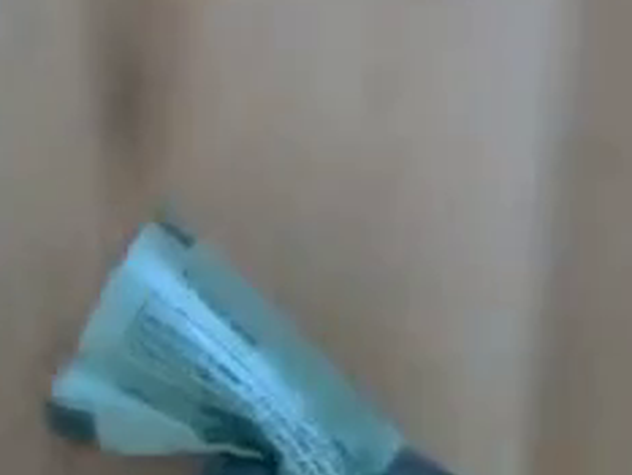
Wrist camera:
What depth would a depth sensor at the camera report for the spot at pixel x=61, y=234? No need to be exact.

0.10 m

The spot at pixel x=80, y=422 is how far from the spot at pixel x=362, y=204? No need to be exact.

0.04 m

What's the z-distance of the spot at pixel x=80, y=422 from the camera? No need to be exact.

0.09 m

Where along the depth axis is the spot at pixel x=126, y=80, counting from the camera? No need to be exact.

0.10 m

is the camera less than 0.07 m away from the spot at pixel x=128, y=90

no

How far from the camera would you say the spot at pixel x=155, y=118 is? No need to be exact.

0.10 m

